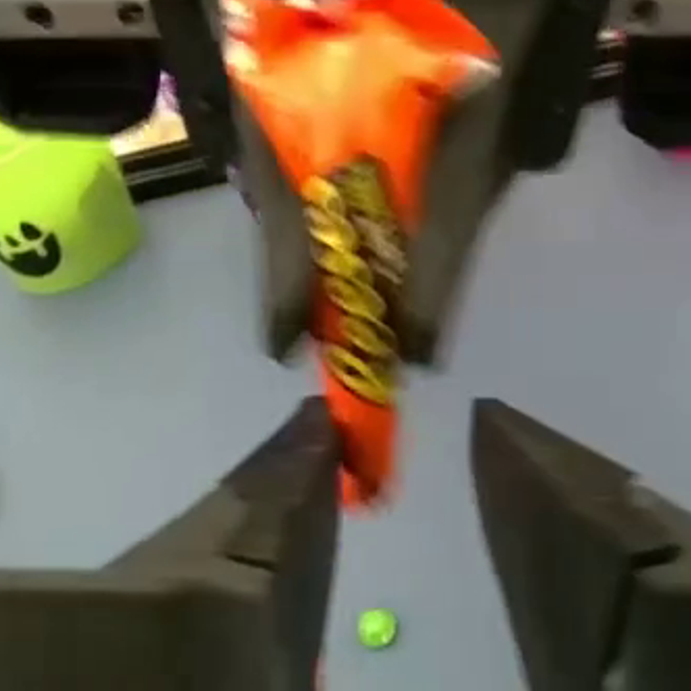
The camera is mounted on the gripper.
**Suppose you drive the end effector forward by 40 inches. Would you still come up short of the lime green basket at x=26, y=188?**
no

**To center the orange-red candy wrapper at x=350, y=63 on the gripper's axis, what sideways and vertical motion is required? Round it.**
0 inches left and 2 inches up, then it's aligned.

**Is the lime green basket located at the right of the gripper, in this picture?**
no

